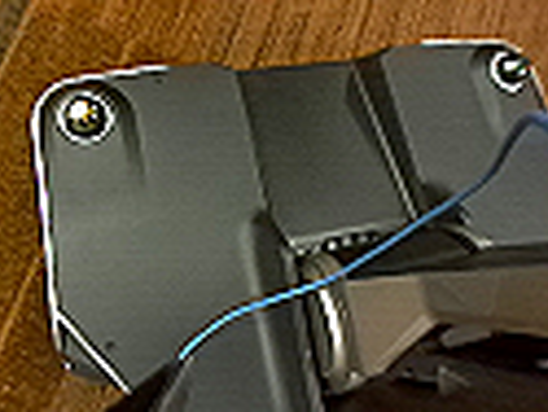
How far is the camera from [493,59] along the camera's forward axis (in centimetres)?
54.9

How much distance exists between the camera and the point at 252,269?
1.324ft

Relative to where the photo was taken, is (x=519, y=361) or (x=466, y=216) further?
(x=466, y=216)

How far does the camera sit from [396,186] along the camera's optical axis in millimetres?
509

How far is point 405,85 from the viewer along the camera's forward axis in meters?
0.52

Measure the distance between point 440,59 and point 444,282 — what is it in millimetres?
396

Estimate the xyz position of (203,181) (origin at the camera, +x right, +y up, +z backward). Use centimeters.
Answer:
(-7.6, 2.6, -42.2)

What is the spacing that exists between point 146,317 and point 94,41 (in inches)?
21.22

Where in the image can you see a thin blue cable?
[383,247]

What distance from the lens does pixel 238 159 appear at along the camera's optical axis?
1.432 ft

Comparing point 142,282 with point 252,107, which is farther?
point 252,107

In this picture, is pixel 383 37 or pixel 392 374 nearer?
pixel 392 374

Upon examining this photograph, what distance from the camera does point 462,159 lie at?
0.51 metres

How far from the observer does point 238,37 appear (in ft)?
2.46

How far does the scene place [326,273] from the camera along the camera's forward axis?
0.35 meters

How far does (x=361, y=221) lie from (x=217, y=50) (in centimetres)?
46.1

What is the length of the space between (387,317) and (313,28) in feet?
2.21

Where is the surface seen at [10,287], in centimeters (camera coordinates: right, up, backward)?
(-42.0, -13.0, -60.5)
